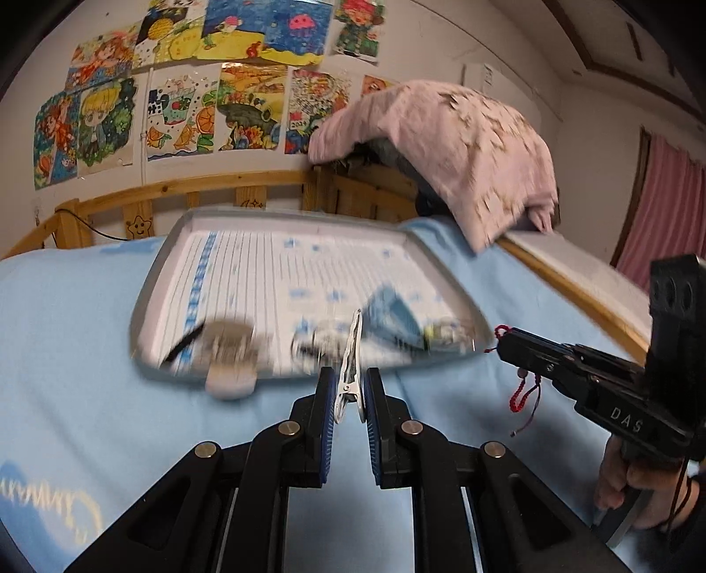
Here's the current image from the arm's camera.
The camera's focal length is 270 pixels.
For this image, determine the depth of the spot at 193,381.
a) 7 inches
b) 15 inches

a)

What distance separates the spot at 341,293 from the camera?
a) 12 inches
b) 7 inches

a)

What distance separates the spot at 288,149 from the camera?
a) 37 inches
b) 23 inches

a)

Find which of the spot at 511,298 and the spot at 517,452 lies farther from the camera.
a) the spot at 517,452
b) the spot at 511,298

b)

Distance of the spot at 464,219 from the lens?
a) 5 inches
b) 30 inches
c) 9 inches
d) 16 inches

d)

how far between the spot at 511,298 and the spot at 464,219
a) 11 inches
b) 4 inches
c) 6 inches

c)

